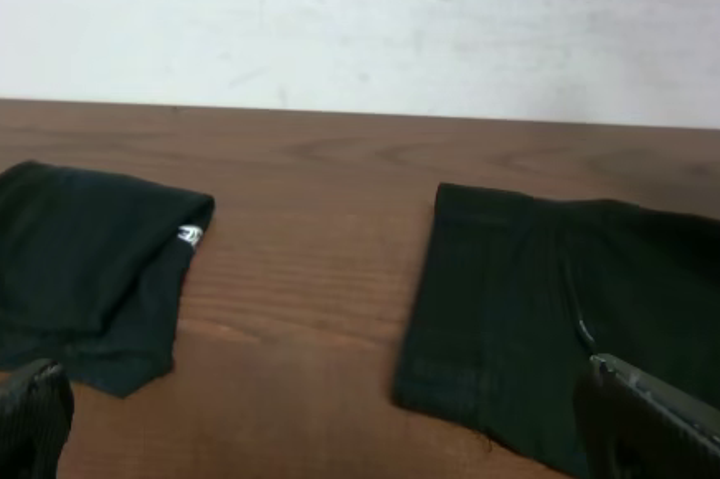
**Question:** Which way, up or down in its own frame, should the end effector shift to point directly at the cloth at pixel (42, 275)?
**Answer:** down

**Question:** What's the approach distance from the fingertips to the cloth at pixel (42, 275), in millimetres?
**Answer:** roughly 200 millimetres

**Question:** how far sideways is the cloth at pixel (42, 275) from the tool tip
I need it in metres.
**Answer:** left 0.174 metres

